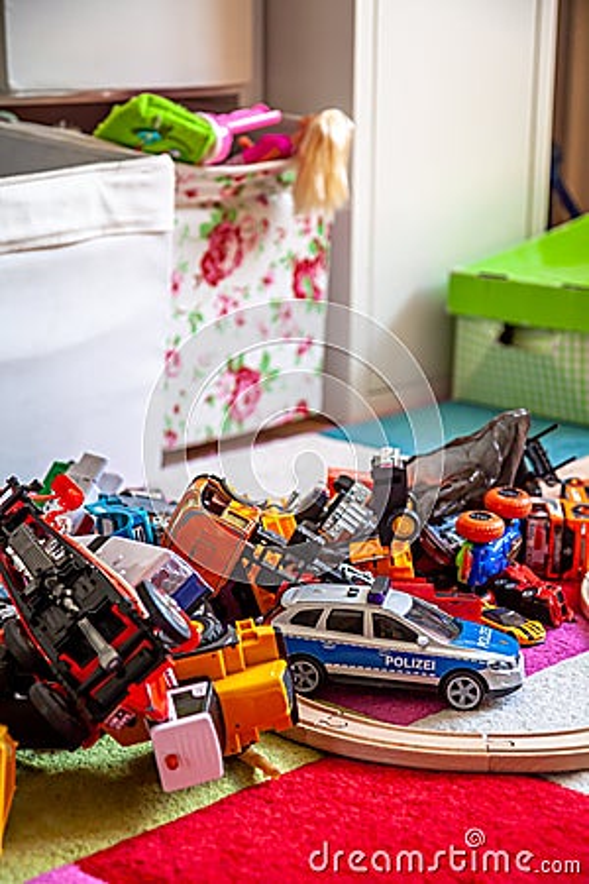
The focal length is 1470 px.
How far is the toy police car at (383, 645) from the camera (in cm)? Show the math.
Edges: (270, 623), (520, 647)
Actual span ≈ 23.3 cm
Span in pixels = √((520 − 270)² + (647 − 623)²) = 251 px
Depth = focal length × actual span / span in pixels = 1470 × 23.3 / 251 = 136.5 cm
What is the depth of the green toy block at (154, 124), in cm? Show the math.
Edges: (109, 112), (216, 143)
Actual span ≈ 15.2 cm
Span in pixels = √((216 − 109)² + (143 − 112)²) = 111 px
Depth = focal length × actual span / span in pixels = 1470 × 15.2 / 111 = 201.3 cm
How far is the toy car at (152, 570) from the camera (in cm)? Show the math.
Edges: (76, 536), (206, 600)
Actual span ≈ 12.8 cm
Span in pixels = √((206 − 76)² + (600 − 536)²) = 145 px
Depth = focal length × actual span / span in pixels = 1470 × 12.8 / 145 = 129.8 cm
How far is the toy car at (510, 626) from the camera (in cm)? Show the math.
Edges: (480, 613), (545, 640)
Actual span ≈ 7.3 cm
Span in pixels = √((545 − 480)² + (640 − 613)²) = 70 px
Depth = focal length × actual span / span in pixels = 1470 × 7.3 / 70 = 153.3 cm
